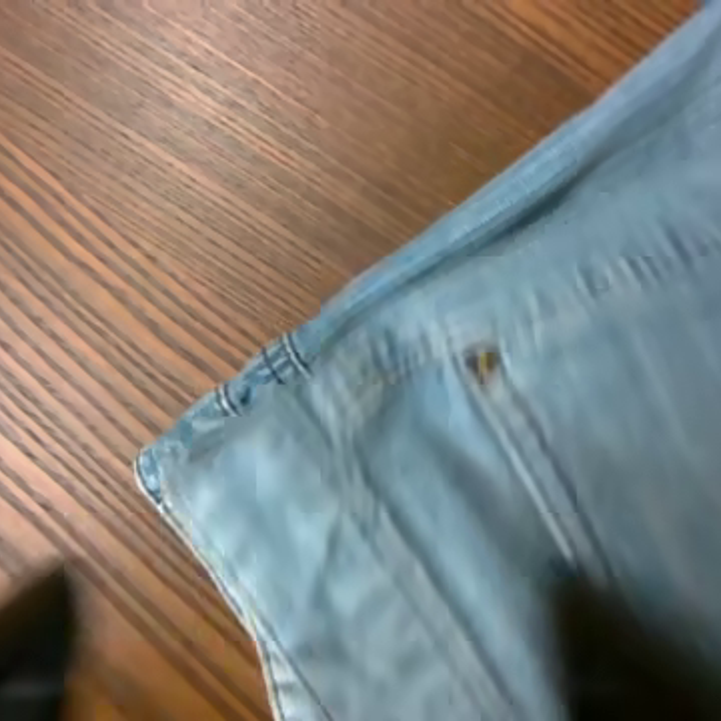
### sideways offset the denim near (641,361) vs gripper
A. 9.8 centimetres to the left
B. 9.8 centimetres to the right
B

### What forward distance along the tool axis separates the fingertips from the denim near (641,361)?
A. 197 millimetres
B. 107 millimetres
B

